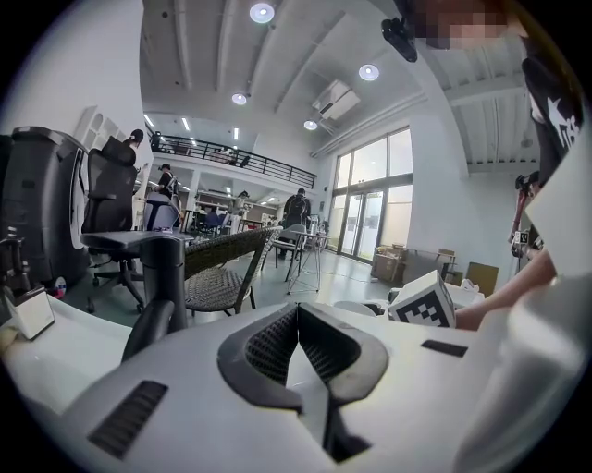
The real-world distance between the point at x=385, y=182 and the point at x=251, y=143 is approximately 5.93 meters.
Relative to the camera, the point at x=313, y=140 sits at a depth of 6.16 meters.
The depth of the point at x=251, y=143 is 5.79 meters.
The Euclidean distance from the point at x=203, y=224 to the point at x=291, y=274 measures 3.95 meters.
Between the point at x=291, y=274 and the point at x=270, y=280, the one more in the foreground is the point at x=270, y=280.
The photo places the point at x=385, y=182 at a depth of 3.70 meters.
The z-distance from the camera to the point at x=381, y=265 is 2.67 meters.
